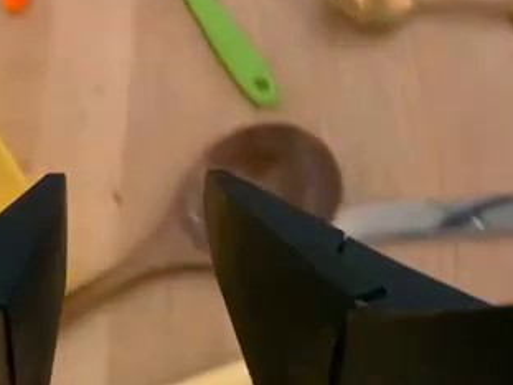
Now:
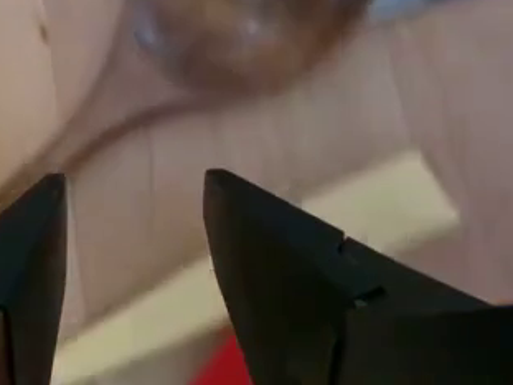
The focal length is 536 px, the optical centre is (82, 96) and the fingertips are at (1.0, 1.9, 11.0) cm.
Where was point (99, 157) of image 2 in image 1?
[139, 291]
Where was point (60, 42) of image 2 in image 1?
[127, 207]
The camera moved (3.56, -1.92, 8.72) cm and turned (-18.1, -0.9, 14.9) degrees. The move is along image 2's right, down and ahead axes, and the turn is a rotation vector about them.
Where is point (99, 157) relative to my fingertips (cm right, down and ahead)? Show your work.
Same point in image 1: (139, 291)
Lens distortion: small
With the camera's turn undone = (139, 291) rotated by (18.1, 0.9, -14.9) degrees = (169, 95)
Parallax in x = 169 - 99 = 70 px
Pixels from centre = 169 - 82 = 87 px
Depth = (focal length * move right - pixels from centre * move ahead) / parallax = (536 * 3.56 - 87 * 8.72) / 70 = (1908.16 - 758.64) / 70 = 1149.52 / 70 = 16.4 cm
Right of the camera = (x - centre x) * depth / focal length = (99 - 82) * 16.4 / 536 = 0.5 cm
Down from the camera = (y - centre y) * depth / focal length = (157 - 96) * 16.4 / 536 = 1.9 cm
Offset = (right, down, depth) - fingertips = (0.5, 1.9, 16.4) - (1.0, 1.9, 11.0) = (-0.5, 0.0, 5.4) cm
Between the fingers? no
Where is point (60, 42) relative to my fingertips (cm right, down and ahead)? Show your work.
Same point in image 1: (127, 207)
Lens distortion: small
With the camera's turn undone = (127, 207) rotated by (18.1, 0.9, -14.9) degrees = (140, 22)
Parallax in x = 140 - 60 = 80 px
Pixels from centre = 140 - 82 = 58 px
Depth = (focal length * move right - pixels from centre * move ahead) / parallax = (536 * 3.56 - 58 * 8.72) / 80 = (1908.16 - 505.76) / 80 = 1402.4 / 80 = 17.5 cm
Right of the camera = (x - centre x) * depth / focal length = (60 - 82) * 17.5 / 536 = -0.7 cm
Down from the camera = (y - centre y) * depth / focal length = (42 - 96) * 17.5 / 536 = -1.8 cm
Offset = (right, down, depth) - fingertips = (-0.7, -1.8, 17.5) - (1.0, 1.9, 11.0) = (-1.7, -3.7, 6.5) cm
Between the fingers? no
